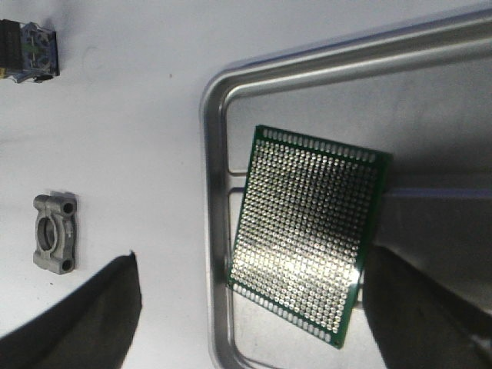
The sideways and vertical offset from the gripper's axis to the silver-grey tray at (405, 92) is 5.3 centimetres to the right and 5.1 centimetres up.
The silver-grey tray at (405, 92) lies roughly 8.3 centimetres from the fingertips.
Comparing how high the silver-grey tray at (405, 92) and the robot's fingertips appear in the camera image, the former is higher.
